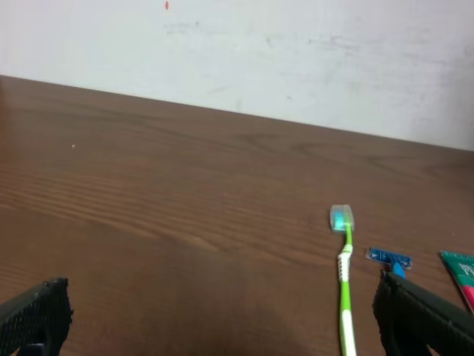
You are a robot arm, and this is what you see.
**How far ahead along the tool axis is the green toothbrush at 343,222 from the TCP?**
0.228 m

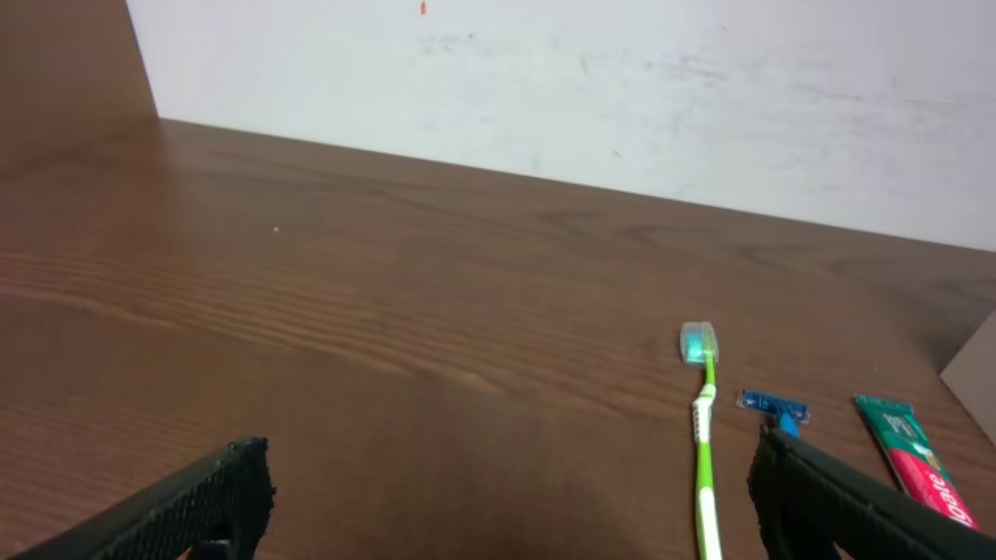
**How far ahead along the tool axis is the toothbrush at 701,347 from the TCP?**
0.229 m

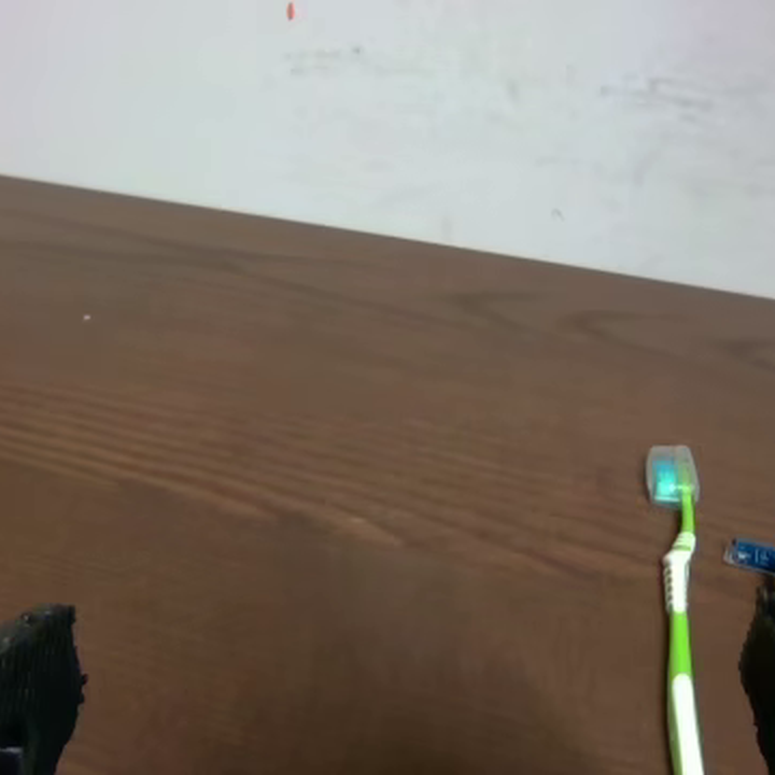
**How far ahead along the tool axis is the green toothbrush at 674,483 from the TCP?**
0.228 m

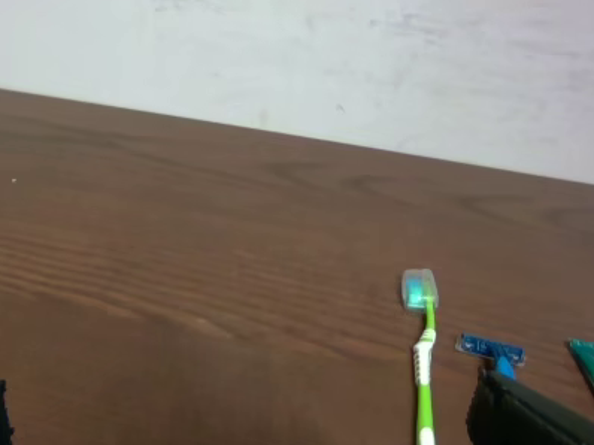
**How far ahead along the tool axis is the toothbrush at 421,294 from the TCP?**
0.228 m

